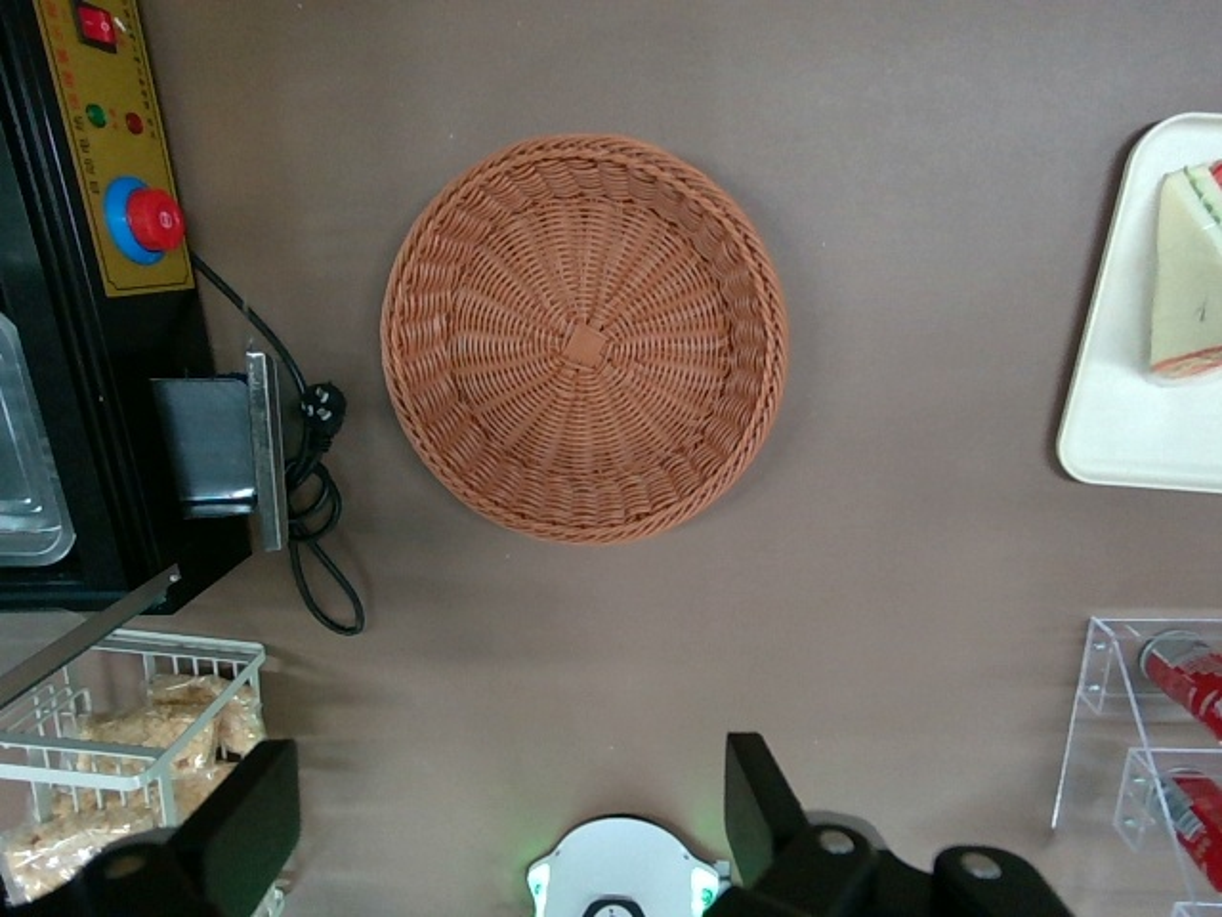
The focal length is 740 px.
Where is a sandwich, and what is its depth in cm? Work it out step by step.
Pixel: (1188, 277)
Edge pixels: (1185, 167), (1185, 377)
Apparent span = 377 - 167 = 210 px
True span ~ 14.5 cm
Distance = focal length * true span / apparent span = 740 * 14.5 / 210 = 51.1 cm
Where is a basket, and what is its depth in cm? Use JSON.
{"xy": [585, 337], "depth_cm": 56.2}
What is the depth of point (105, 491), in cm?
49.4
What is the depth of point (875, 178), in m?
0.531
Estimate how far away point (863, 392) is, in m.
0.577
